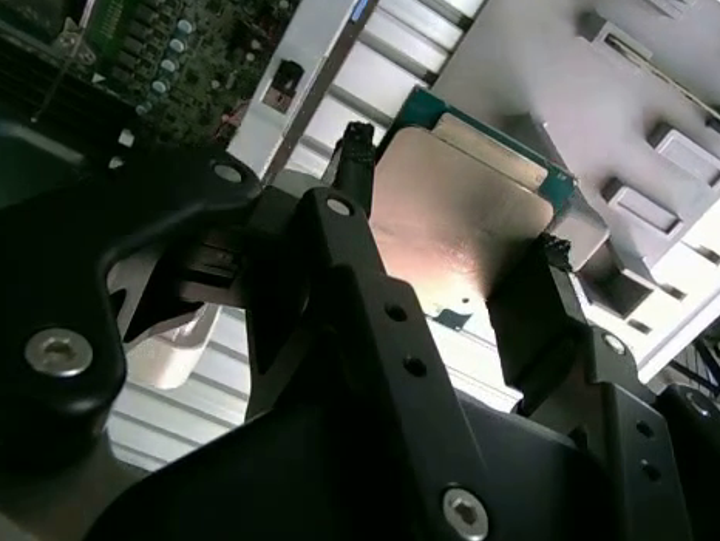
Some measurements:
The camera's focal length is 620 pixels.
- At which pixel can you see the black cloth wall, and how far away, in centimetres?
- not found
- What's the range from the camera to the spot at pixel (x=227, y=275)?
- roughly 10.6 centimetres
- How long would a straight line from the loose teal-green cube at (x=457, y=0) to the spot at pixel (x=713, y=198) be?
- not found
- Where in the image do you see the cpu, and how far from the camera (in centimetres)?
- (x=447, y=229), 14.3 centimetres
